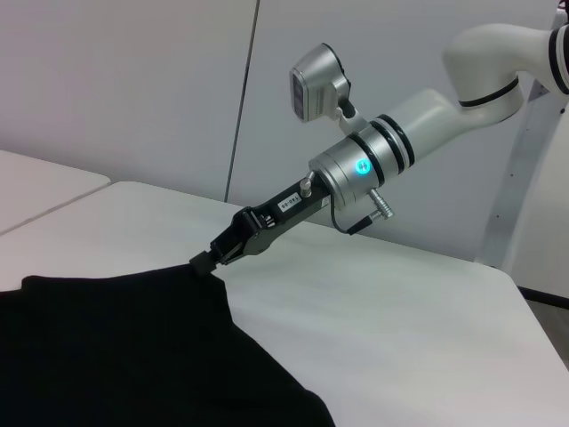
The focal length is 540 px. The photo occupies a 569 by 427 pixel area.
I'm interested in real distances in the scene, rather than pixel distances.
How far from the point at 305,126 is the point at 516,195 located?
1.41 metres

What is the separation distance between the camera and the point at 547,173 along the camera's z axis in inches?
76.45

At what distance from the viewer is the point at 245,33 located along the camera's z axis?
0.77 meters

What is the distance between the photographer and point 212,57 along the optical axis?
791 millimetres

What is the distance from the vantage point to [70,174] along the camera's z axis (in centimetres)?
80.4

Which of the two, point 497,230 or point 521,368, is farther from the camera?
point 497,230

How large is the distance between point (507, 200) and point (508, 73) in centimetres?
164.0

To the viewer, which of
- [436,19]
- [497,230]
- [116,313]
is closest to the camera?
[116,313]

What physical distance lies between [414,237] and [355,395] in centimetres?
44.3

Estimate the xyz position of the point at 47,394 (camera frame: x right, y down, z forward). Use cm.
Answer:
(-14.5, 11.2, 34.5)

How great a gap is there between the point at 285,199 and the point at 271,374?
14.8 centimetres

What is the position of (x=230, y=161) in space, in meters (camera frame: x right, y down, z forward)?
(-0.073, -0.085, 0.834)

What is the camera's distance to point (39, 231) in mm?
594

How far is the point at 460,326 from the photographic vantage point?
1.865 feet

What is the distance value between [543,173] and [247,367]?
1.84m

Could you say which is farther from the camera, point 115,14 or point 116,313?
point 115,14

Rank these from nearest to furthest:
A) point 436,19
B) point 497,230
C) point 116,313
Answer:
point 116,313
point 436,19
point 497,230

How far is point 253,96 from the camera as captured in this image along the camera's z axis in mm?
799

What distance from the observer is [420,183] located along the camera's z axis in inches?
31.51

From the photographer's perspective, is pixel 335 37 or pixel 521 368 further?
pixel 335 37

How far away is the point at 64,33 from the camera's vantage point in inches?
31.79

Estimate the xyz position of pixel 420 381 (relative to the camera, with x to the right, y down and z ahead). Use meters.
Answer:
(0.119, 0.137, 0.454)

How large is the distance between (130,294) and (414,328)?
0.908ft
